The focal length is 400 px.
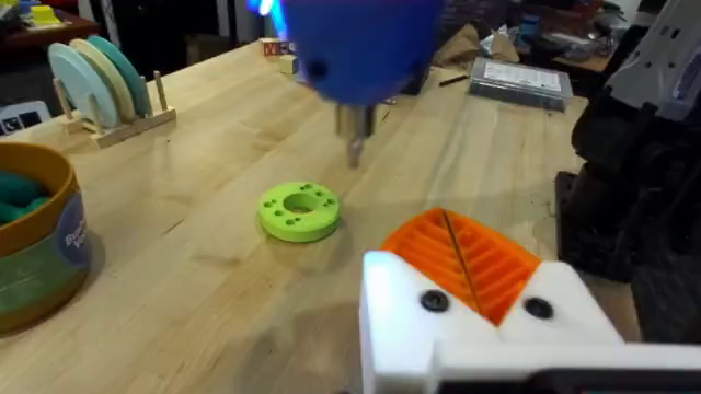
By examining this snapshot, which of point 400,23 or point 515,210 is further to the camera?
point 515,210

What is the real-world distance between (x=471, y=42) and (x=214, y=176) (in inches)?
50.81

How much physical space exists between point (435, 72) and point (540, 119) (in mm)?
271

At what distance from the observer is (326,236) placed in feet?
1.390

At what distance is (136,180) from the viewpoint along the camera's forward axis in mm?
476

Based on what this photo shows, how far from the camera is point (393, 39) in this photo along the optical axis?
9.1 cm

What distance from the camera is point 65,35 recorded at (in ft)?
4.229

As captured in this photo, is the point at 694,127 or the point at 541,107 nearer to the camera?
the point at 694,127

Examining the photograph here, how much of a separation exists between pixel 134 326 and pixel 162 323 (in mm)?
21

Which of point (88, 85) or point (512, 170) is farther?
point (512, 170)

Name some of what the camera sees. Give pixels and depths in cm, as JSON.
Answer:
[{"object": "bucket", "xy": [32, 252], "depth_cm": 27.9}, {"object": "disc", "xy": [298, 210], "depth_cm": 44.8}, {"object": "plate rack", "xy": [107, 138], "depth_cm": 53.1}]

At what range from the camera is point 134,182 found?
1.555ft

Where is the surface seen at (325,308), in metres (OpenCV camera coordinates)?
(-0.019, 0.094, 0.349)

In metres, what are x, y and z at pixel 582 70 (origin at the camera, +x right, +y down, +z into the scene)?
(0.856, -0.476, 1.453)

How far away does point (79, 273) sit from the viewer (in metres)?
0.331

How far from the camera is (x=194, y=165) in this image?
1.685ft

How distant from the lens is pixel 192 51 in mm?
2273

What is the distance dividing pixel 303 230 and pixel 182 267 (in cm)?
11.9
